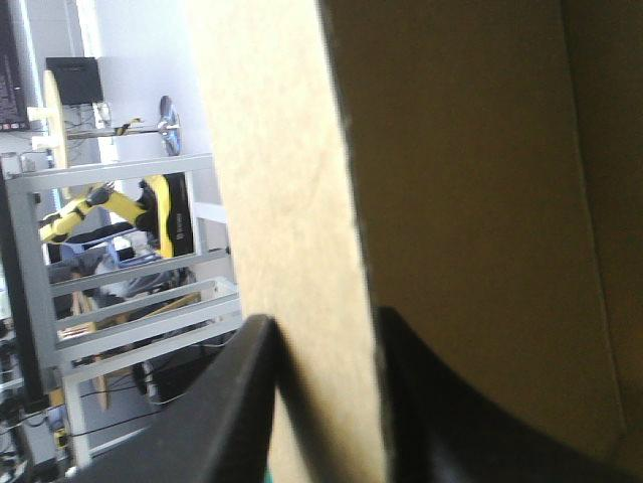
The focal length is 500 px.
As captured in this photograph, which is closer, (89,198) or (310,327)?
(310,327)

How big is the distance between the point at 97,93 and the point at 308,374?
16.285 feet

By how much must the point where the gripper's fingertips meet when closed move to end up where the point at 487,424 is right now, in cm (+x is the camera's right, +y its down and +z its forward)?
(2.2, -0.2, -4.9)

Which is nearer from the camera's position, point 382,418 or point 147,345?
point 382,418

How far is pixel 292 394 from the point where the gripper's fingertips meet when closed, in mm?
19

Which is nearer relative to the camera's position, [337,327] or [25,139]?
[337,327]

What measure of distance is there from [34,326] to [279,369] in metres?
1.810

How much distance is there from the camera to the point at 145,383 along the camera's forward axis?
232.3 centimetres

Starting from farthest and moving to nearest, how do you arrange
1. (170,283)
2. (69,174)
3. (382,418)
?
(170,283) > (69,174) > (382,418)

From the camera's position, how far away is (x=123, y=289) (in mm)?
3164

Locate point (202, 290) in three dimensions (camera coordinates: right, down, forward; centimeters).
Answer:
(-60.2, 38.4, 259.4)

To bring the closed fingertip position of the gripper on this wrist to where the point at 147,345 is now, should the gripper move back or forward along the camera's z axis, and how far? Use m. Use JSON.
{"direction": "forward", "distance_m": 1.824}

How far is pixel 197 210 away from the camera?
230.2 centimetres

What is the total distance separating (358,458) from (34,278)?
6.050 feet

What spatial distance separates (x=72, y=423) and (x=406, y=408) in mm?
2146

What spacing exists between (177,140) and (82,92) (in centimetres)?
185.0

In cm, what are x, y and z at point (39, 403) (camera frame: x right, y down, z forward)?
(-91.9, 61.6, 166.0)

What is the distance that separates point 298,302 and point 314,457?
31 mm

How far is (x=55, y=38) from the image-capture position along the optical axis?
14.040 feet

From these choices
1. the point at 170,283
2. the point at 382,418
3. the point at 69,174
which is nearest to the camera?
the point at 382,418

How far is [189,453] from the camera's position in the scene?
65mm

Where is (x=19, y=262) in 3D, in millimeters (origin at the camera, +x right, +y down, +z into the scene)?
(-947, 144, 1594)

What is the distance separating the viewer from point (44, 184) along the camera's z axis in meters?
1.647

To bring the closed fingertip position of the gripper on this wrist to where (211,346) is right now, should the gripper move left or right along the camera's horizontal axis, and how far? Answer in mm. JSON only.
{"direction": "left", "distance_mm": 432}

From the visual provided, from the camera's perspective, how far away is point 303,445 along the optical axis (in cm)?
10.2

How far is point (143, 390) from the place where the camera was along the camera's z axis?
234.3 cm

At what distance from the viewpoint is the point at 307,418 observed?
0.098m
